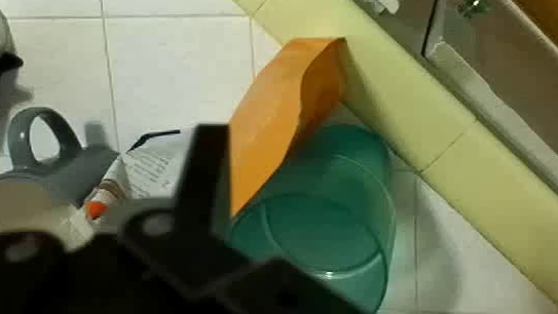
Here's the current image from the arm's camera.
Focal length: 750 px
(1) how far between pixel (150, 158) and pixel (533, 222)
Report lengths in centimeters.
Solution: 25.3 cm.
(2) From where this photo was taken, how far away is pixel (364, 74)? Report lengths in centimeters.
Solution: 49.1 cm.
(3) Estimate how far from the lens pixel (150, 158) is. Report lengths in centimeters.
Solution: 48.5 cm.
